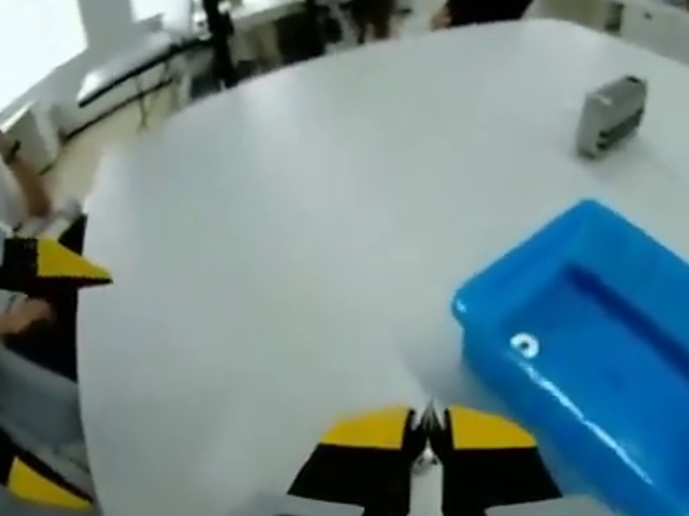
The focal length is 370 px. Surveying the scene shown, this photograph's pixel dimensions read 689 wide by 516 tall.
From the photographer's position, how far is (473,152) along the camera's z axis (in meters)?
0.333

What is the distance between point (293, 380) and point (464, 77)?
1.546 feet

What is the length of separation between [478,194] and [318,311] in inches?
6.42

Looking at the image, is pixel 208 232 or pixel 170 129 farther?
pixel 170 129

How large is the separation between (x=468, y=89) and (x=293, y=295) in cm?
37.0

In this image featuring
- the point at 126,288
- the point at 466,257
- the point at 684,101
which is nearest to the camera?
the point at 466,257

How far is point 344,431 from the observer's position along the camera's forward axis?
0.089 m

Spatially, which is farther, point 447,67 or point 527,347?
point 447,67

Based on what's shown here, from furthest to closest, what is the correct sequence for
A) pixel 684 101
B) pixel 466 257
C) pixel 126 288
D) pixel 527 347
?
pixel 684 101 → pixel 126 288 → pixel 466 257 → pixel 527 347

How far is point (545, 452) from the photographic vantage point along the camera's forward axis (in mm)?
149

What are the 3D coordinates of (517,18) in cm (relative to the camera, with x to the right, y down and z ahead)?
(77.3, -115.4, 135.4)

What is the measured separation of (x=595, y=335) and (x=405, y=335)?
11.7 centimetres

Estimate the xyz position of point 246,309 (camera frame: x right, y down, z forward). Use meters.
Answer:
(-0.069, 0.036, 0.253)

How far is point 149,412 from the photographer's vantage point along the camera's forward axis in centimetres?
20.8

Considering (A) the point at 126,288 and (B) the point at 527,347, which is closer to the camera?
(B) the point at 527,347

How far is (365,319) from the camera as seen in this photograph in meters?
0.230

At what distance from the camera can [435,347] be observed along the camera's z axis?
20.7 cm

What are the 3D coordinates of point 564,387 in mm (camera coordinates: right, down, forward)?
(115, 75, 168)

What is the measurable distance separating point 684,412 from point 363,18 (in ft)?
8.032

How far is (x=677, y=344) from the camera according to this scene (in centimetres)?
15.3

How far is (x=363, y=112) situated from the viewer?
0.431m

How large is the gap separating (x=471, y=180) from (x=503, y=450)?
10.56 inches

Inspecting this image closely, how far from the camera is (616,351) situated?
170mm
